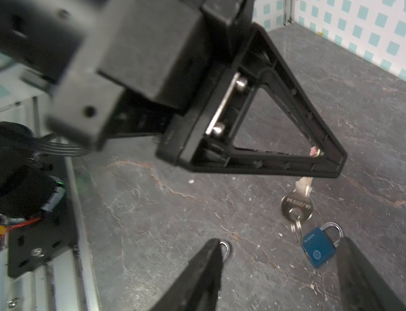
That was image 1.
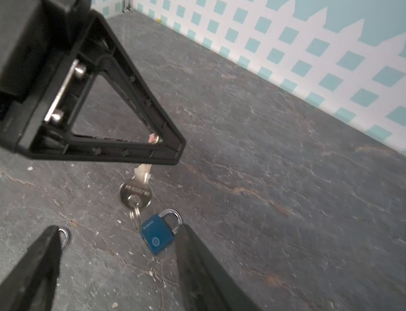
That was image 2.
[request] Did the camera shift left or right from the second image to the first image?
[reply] left
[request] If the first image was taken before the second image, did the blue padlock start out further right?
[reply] yes
